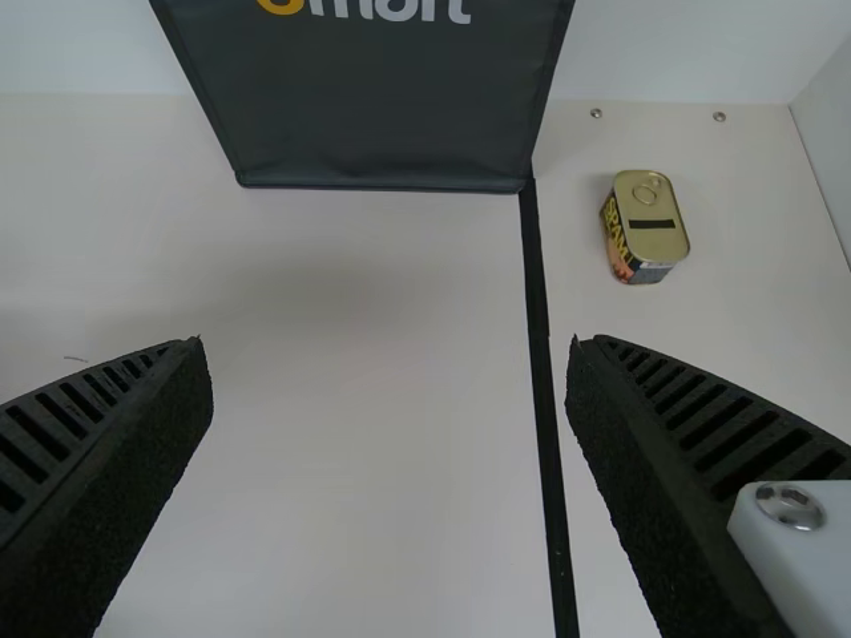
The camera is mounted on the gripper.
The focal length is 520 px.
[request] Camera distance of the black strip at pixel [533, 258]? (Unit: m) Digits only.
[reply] 0.500
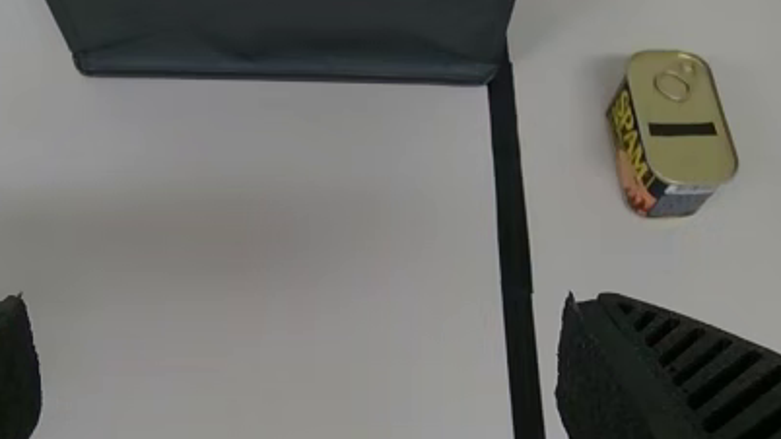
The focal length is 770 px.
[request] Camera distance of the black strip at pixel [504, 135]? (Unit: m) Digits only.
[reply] 0.513
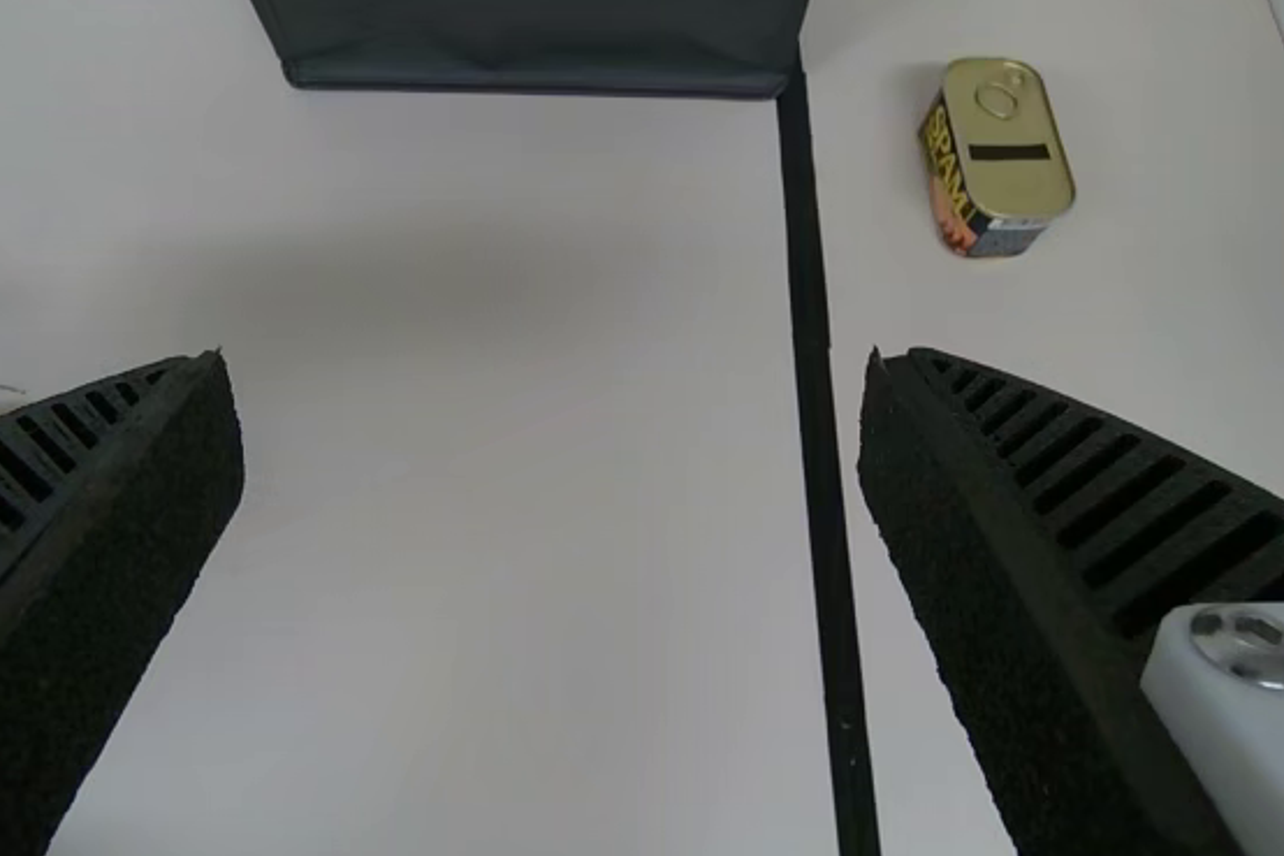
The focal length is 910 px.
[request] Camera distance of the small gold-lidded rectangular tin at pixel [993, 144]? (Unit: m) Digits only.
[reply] 0.467
